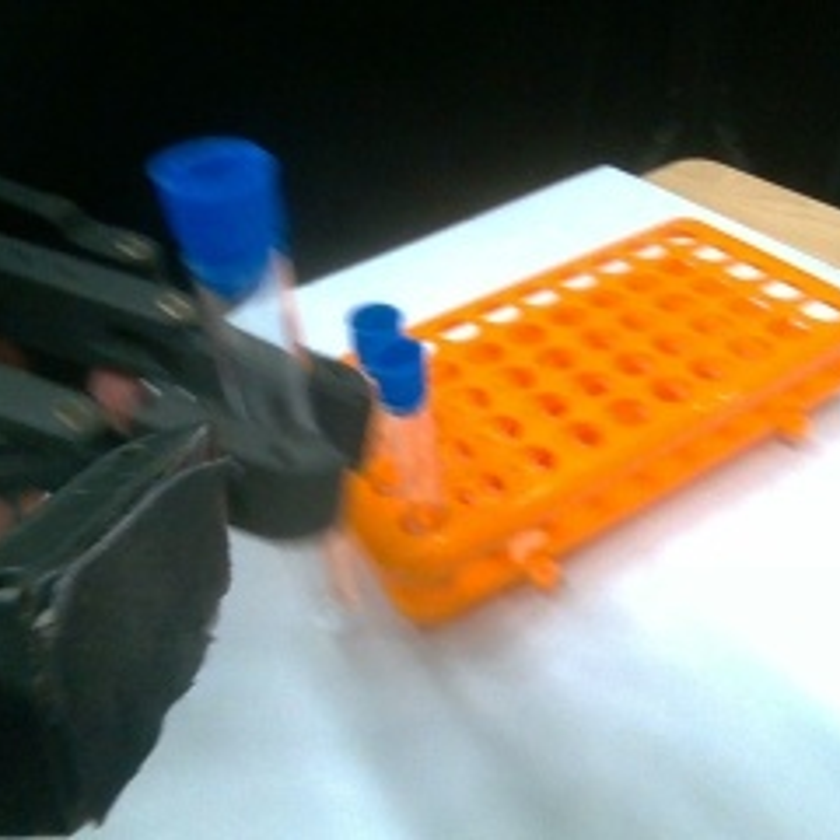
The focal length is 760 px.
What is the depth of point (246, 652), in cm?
28.4
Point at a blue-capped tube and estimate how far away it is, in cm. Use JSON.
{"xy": [211, 173], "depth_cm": 11.1}
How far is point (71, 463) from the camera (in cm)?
12.8
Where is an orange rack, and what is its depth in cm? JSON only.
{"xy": [659, 355], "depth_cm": 31.9}
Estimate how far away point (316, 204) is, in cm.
112.7
